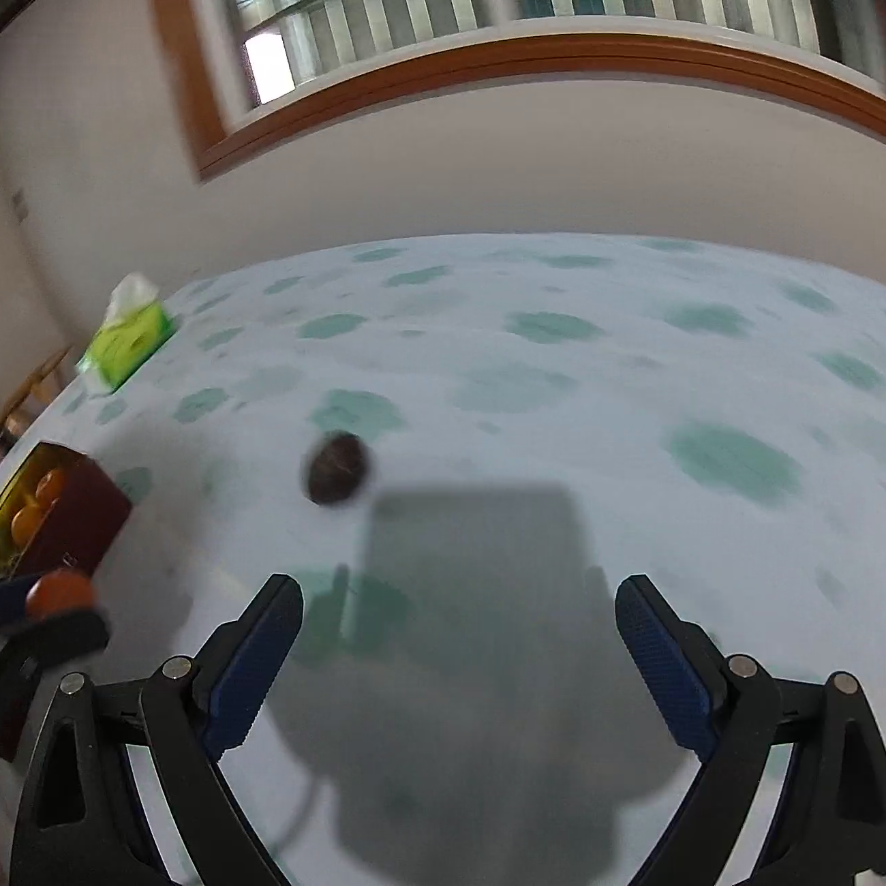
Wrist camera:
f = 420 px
[request] Before I do anything, I need to know how wide the dark wrinkled fruit @ (337, 469) is. [centimetres]
[reply] 3.6cm
